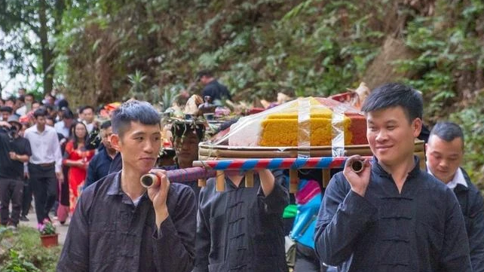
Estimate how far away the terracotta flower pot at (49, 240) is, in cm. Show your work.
Opposite edges: (40, 240), (58, 240)
True size ≈ 26.6 cm
Size in pixels = 58 - 40 = 18 px
Focal length ≈ 890 px
Depth = focal length · true size / size in pixels = 890 · 26.6 / 18 = 1315.2 cm
